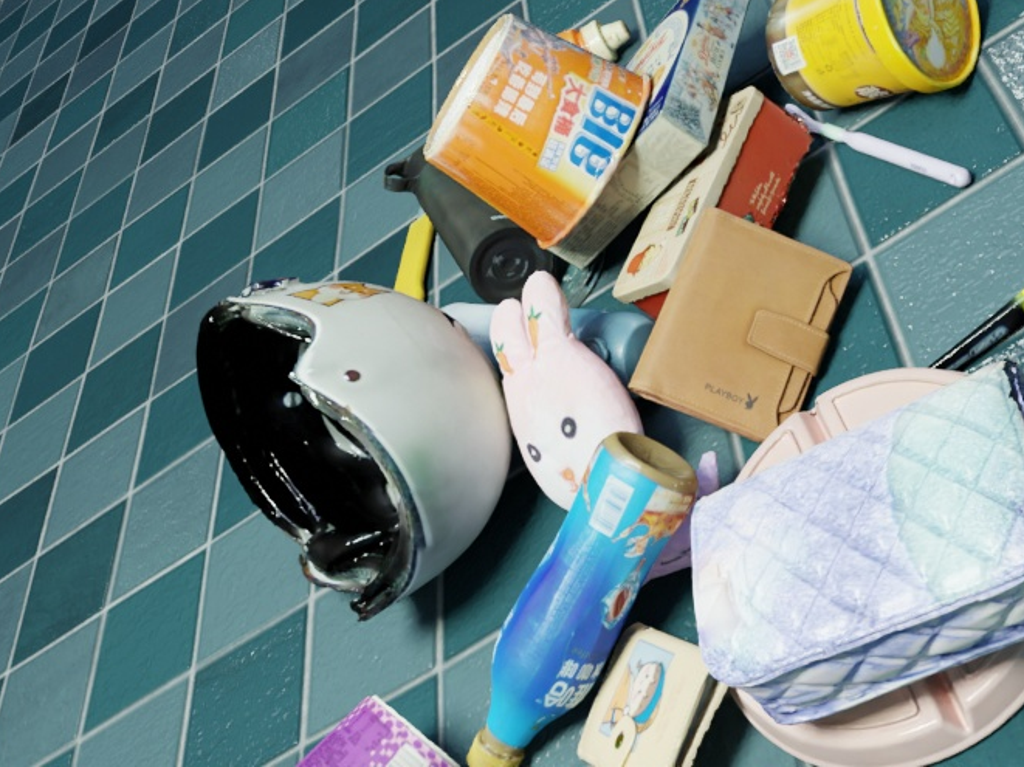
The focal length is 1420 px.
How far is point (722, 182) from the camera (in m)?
0.97
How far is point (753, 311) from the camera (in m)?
0.89
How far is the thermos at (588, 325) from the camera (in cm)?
103.2
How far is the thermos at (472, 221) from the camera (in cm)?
119.4
